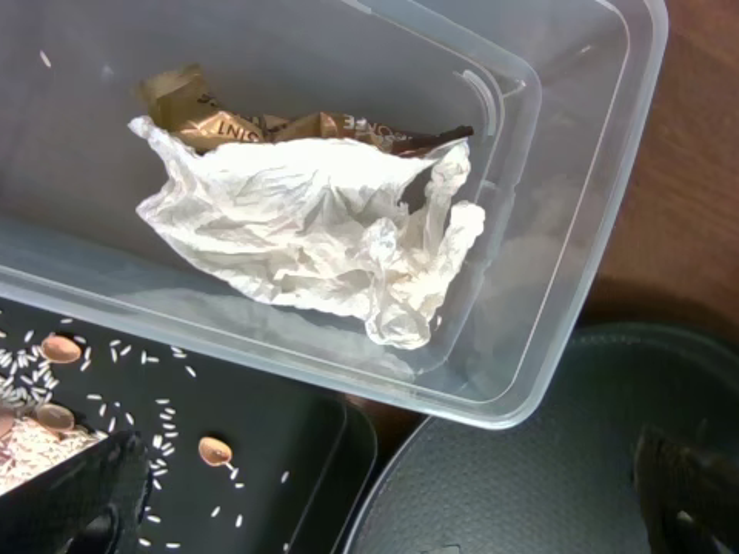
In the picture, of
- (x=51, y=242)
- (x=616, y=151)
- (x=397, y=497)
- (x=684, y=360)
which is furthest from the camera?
(x=684, y=360)

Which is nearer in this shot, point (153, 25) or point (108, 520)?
point (108, 520)

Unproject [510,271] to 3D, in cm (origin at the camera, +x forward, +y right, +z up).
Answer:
(24.9, 7.1, 0.3)

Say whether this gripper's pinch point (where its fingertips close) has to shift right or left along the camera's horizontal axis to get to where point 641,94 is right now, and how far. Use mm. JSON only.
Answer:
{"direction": "right", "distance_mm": 101}

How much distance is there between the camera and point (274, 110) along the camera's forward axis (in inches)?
10.51

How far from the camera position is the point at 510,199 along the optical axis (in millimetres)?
281

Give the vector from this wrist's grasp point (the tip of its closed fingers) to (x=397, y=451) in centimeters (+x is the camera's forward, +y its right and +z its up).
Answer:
(19.8, 1.3, -6.9)

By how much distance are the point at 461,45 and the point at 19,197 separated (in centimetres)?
24.0

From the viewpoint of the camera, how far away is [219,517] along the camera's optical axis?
0.917 feet

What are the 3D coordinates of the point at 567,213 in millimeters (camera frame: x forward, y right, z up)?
(208, 84, 27)

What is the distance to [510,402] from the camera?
0.195 metres

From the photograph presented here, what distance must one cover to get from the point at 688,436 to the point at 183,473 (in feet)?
1.064

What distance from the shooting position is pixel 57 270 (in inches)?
9.14

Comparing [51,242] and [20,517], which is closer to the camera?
[20,517]

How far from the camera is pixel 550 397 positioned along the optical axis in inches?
12.20

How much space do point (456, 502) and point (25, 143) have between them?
30.5 centimetres

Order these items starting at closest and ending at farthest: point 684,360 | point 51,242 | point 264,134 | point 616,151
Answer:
1. point 616,151
2. point 264,134
3. point 51,242
4. point 684,360

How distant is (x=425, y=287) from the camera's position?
25.9 centimetres

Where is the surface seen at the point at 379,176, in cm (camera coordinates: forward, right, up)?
(24.7, 0.5, 5.0)

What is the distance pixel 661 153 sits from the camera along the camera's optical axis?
0.314 m

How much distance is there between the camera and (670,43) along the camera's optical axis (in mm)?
309

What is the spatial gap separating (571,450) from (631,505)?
0.213 ft

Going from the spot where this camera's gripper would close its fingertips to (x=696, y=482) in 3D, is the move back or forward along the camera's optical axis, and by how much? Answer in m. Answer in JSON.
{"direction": "back", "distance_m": 0.021}

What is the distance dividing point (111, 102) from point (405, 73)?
0.498ft

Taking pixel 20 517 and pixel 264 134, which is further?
pixel 264 134

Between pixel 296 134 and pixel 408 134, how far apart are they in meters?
0.062

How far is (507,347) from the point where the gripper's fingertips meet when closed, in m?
0.135
